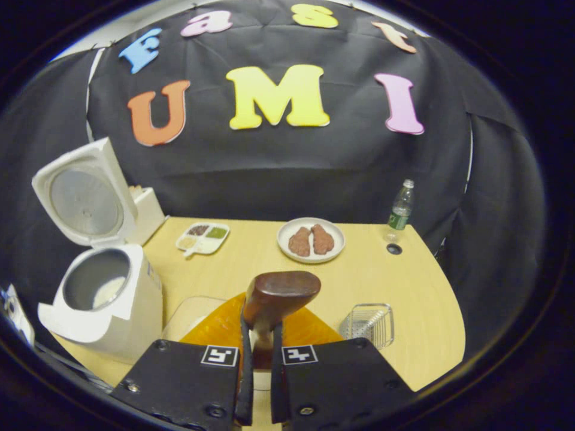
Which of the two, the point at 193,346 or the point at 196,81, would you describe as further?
the point at 196,81

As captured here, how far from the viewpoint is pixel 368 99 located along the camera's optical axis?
56.1 cm

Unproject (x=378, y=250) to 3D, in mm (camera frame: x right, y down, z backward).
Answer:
(276, 115, -525)

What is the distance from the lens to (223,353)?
2.32 inches

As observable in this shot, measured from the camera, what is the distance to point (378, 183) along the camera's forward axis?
705 mm

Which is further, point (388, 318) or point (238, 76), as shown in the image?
point (238, 76)

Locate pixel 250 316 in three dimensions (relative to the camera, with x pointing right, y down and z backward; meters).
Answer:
(-0.017, 0.061, -0.087)

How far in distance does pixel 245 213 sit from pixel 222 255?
11.50 inches

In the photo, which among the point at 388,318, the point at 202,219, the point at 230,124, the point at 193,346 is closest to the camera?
the point at 193,346

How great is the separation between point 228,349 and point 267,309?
29 mm

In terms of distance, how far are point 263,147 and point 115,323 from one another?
0.704 meters

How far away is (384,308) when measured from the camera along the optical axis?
343 millimetres

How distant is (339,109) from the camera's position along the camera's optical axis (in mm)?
592

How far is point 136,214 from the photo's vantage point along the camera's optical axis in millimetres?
288

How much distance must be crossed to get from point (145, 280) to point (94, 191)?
0.728 ft

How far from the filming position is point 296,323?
9.7cm

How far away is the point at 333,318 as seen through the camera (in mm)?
336

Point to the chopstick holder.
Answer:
(368, 323)
